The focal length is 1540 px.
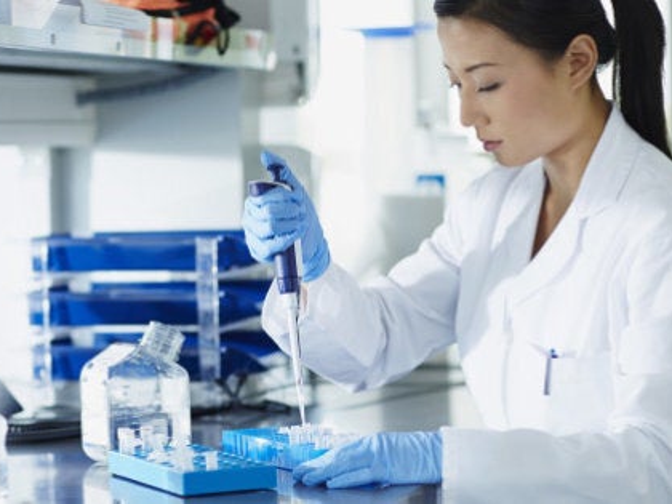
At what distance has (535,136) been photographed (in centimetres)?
207

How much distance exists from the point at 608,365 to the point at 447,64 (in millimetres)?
458

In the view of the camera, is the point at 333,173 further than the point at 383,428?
Yes

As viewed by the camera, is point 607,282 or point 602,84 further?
point 602,84

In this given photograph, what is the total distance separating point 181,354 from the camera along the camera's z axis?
8.09 ft

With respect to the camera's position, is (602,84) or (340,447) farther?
(602,84)

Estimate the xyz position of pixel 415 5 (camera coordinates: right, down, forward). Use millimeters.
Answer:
(160, -498, 3114)

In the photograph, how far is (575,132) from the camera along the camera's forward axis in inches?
83.4

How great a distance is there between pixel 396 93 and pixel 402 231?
1.13ft

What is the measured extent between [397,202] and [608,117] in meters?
0.84

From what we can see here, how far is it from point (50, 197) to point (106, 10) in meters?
0.78

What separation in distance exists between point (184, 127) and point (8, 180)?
32 cm

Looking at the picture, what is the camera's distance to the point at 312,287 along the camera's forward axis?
2.14 metres

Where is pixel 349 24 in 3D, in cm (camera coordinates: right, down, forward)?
(3, -46, 309)

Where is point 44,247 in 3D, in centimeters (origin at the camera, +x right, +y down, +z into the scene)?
(-48, -1, 254)

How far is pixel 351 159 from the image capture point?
3056 millimetres

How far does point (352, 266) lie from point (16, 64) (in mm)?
825

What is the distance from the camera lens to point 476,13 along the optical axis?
206 centimetres

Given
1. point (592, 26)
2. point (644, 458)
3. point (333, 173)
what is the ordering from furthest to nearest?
1. point (333, 173)
2. point (592, 26)
3. point (644, 458)

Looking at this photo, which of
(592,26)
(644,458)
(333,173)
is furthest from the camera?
(333,173)

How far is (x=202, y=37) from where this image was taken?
2.35 metres

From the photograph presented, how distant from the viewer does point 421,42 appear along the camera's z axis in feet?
10.3

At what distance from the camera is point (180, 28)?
7.49 feet
